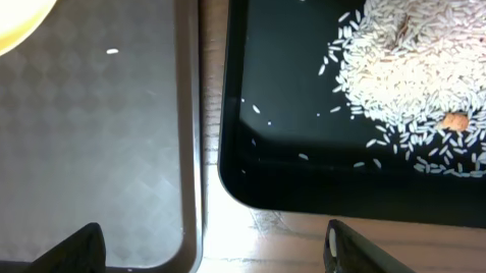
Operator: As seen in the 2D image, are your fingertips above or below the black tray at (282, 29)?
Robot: below
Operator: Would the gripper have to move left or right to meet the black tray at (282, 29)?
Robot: right
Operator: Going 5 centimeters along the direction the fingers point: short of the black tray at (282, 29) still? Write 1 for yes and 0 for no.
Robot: 1
